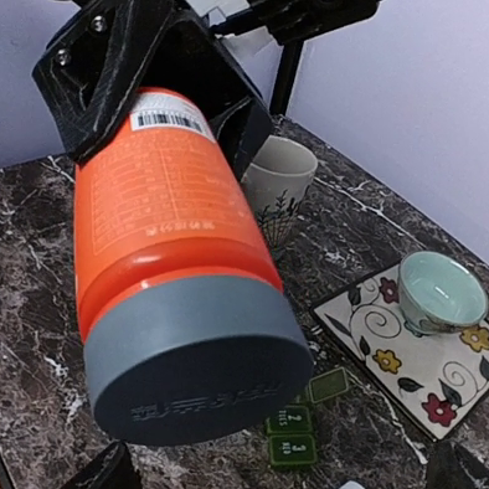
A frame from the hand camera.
**Question:** If you index the photo as a matrix with rows counted from the top, does the big orange bottle at <196, 349> sit in a later row than the mug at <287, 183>?
**Answer:** yes

**Question:** If the big orange bottle at <196, 349> and the mug were towed in a line straight toward the camera, would the mug be in front?
**Answer:** no

**Question:** Suppose a depth sensor's output is colored so far things are bright and near things are dark. Which of the mug or the big orange bottle at <196, 349> shows up brighter?
**Answer:** the mug

**Question:** Suppose the image is a map with north at the top. Is the big orange bottle at <196, 349> north of the mug?
**Answer:** no

**Question:** To push the mug closer to the big orange bottle at <196, 349>, which way in the camera image should the gripper shove it, right or left?
**Answer:** left

**Question:** Sliding the big orange bottle at <196, 349> away from the mug? Push it right or left, as the camera sees it?
**Answer:** left

